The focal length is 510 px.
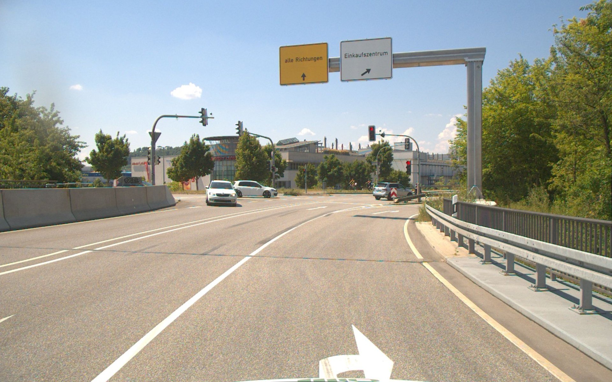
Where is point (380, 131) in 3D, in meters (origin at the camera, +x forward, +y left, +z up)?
(46.88, -6.28, 4.92)

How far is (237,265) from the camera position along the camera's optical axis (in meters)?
9.98

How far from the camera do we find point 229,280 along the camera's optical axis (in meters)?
8.30

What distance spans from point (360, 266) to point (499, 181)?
954 inches

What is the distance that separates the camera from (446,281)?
341 inches

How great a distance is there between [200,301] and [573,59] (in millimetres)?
16064

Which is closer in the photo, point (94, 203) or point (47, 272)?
point (47, 272)

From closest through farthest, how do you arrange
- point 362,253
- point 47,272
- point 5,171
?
point 47,272, point 362,253, point 5,171

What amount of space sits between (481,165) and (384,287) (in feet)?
79.2

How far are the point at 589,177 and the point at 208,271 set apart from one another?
37.3ft

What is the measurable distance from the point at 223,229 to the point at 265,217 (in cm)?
607

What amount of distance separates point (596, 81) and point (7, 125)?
29.5 meters

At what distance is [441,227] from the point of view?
1673 centimetres

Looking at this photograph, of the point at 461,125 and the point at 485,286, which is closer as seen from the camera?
the point at 485,286

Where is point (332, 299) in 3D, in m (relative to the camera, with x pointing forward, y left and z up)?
(7.12, -0.30, -1.47)

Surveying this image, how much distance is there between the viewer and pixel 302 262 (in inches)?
417

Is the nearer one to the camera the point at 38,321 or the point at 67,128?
the point at 38,321

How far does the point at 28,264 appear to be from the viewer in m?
9.44

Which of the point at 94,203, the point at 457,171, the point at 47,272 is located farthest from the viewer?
the point at 457,171

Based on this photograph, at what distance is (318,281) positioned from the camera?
846 cm

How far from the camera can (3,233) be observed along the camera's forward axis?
1458 cm

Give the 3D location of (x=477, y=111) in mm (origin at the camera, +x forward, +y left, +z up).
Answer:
(25073, -8112, 3559)

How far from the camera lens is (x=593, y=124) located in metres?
20.1
